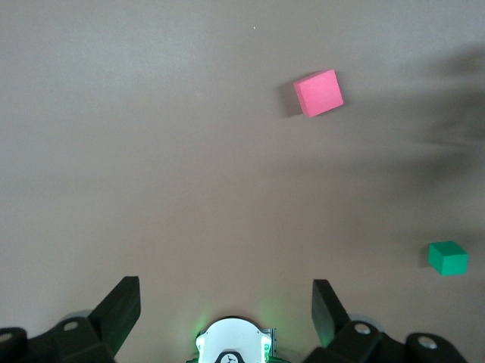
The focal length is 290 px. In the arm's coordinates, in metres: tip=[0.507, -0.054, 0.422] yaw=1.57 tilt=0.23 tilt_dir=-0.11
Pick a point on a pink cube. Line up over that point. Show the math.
Pink cube: pixel (318, 92)
Where the gripper would land: (244, 149)
Error right in the image ≈ 0.124 m
Error up in the image ≈ 0.104 m
Image right, in the arm's axes = (cos(yaw), sin(yaw)) = (cos(1.57), sin(1.57)) = (0.001, 1.000)
Image up, in the arm's axes = (-sin(yaw), cos(yaw)) = (-1.000, 0.001)
Move = error right × image right + error up × image up = 0.124 × (0.001, 1.000) + 0.104 × (-1.000, 0.001) = (-0.104, 0.124) m
Goal = tip + move = (0.507, -0.054) + (-0.104, 0.124) = (0.403, 0.070) m
Length of the move = √((-0.104)² + 0.124²) = 0.162 m
Lined up before moving (within 0.02 m)? 0.162 ≥ 0.02, so no
